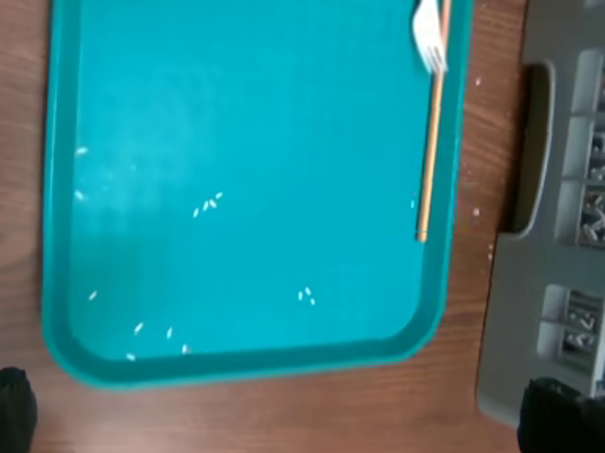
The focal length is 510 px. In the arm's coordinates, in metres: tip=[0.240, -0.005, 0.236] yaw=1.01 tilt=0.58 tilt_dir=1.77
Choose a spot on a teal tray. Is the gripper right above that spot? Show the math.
Teal tray: at (240, 266)
Going straight down, the gripper lands at: (108, 244)
Error right in the image ≈ 0.087 m
Error up in the image ≈ -0.020 m
Image right, in the arm's axes = (cos(yaw), sin(yaw)) = (cos(1.01), sin(1.01)) = (0.532, 0.847)
Image up, in the arm's axes = (-sin(yaw), cos(yaw)) = (-0.847, 0.532)
Move = error right × image right + error up × image up = 0.087 × (0.532, 0.847) + (-0.020) × (-0.847, 0.532) = (0.063, 0.063) m
Target = tip + move = (0.240, -0.005) + (0.063, 0.063) = (0.303, 0.058) m
Distance to move = √(0.063² + 0.063²) = 0.089 m
Lined up (within 0.02 m)? 0.089 ≥ 0.02, so no
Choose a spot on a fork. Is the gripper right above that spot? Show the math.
Fork: at (426, 14)
Going straight down, the gripper lands at: (108, 244)
Error right in the image ≈ 0.234 m
Error up in the image ≈ 0.168 m
Image right, in the arm's axes = (cos(yaw), sin(yaw)) = (cos(1.01), sin(1.01)) = (0.532, 0.847)
Image up, in the arm's axes = (-sin(yaw), cos(yaw)) = (-0.847, 0.532)
Move = error right × image right + error up × image up = 0.234 × (0.532, 0.847) + 0.168 × (-0.847, 0.532) = (-0.018, 0.288) m
Target = tip + move = (0.240, -0.005) + (-0.018, 0.288) = (0.222, 0.283) m
Distance to move = √((-0.018)² + 0.288²) = 0.289 m
Lined up (within 0.02 m)? 0.289 ≥ 0.02, so no
